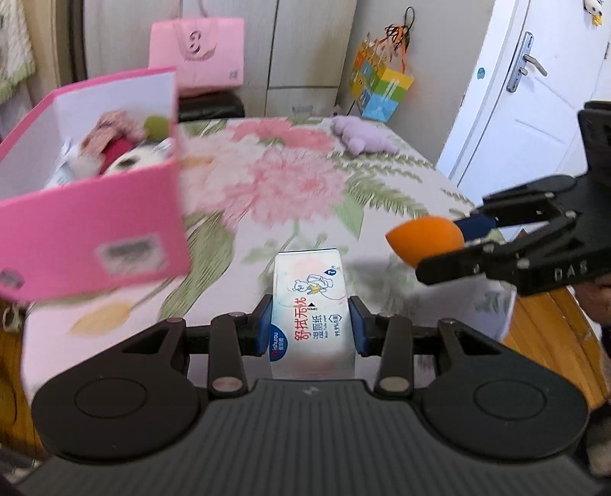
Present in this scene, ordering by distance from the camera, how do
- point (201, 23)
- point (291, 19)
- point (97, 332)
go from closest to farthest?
point (97, 332) < point (201, 23) < point (291, 19)

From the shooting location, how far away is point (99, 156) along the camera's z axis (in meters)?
0.246

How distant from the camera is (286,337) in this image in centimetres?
13.0

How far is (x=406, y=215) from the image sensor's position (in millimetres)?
335

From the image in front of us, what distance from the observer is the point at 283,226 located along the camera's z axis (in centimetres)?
28.6

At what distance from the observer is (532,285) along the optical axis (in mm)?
111

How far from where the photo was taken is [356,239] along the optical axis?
11.48 inches

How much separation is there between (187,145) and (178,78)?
1.825 feet

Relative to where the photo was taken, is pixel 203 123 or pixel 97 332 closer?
pixel 97 332

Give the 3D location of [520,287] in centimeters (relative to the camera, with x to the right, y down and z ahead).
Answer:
(11.0, 2.7, 11.7)

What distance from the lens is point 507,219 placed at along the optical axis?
18.9cm

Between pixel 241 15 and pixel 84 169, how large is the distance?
883 millimetres

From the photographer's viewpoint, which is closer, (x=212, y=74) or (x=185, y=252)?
(x=185, y=252)

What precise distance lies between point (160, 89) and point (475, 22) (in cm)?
77.2

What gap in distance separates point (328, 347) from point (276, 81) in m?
1.142

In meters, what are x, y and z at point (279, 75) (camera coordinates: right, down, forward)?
(-0.119, -0.645, 1.019)

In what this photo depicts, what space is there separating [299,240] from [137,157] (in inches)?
6.77

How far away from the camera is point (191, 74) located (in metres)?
0.737

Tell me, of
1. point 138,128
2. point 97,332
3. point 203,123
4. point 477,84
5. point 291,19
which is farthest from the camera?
point 291,19

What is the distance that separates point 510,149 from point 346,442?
1126mm

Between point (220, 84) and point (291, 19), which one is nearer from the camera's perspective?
point (220, 84)

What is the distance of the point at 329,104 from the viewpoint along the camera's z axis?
1231mm

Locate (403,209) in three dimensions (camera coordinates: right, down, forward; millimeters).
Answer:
(119, -33, 343)
